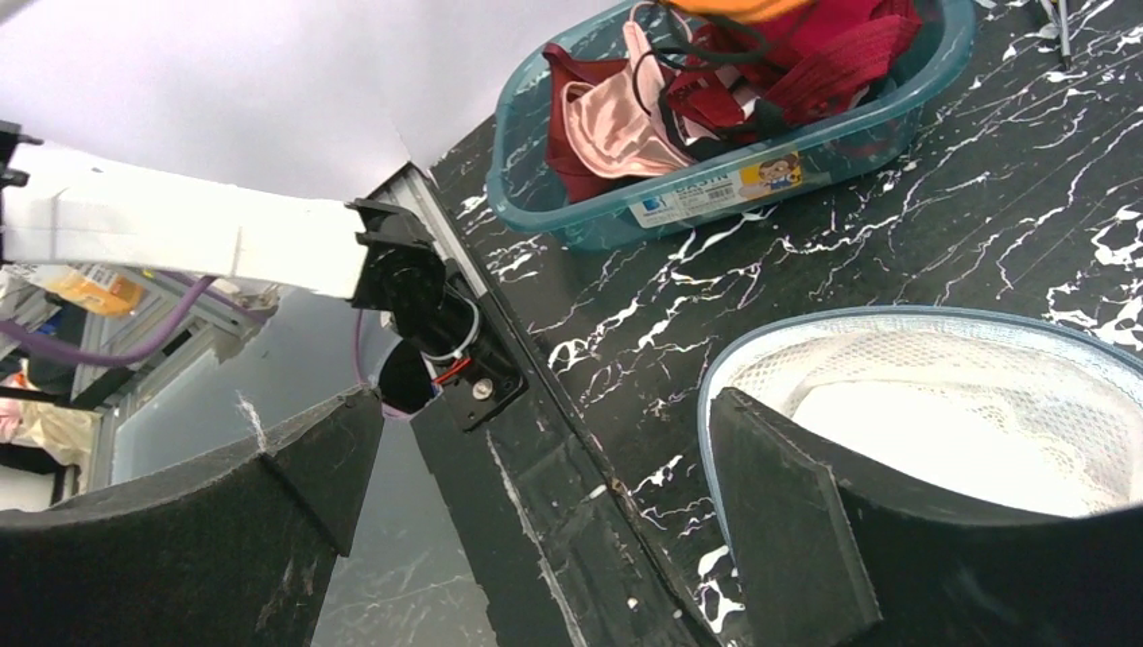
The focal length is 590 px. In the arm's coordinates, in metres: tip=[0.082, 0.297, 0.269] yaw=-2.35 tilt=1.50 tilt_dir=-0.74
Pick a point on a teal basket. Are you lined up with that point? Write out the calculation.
Teal basket: at (843, 147)
Going straight down, the gripper lands at: (766, 582)
Offset right in the picture ≈ 0.117 m
Offset up in the picture ≈ 0.253 m
Picture right, in the arm's axes = (cos(yaw), sin(yaw)) = (cos(-2.35), sin(-2.35)) = (-0.703, -0.711)
Picture up, in the arm's axes = (-sin(yaw), cos(yaw)) = (0.711, -0.703)
Move = offset right · picture right + offset up · picture up = 0.117 · (-0.703, -0.711) + 0.253 · (0.711, -0.703) = (0.098, -0.261) m
Goal = tip + move = (0.082, 0.297) + (0.098, -0.261) = (0.180, 0.036) m
Distance to move = √(0.098² + (-0.261)²) = 0.279 m
Lined up (within 0.02 m)? 0.279 ≥ 0.02, so no
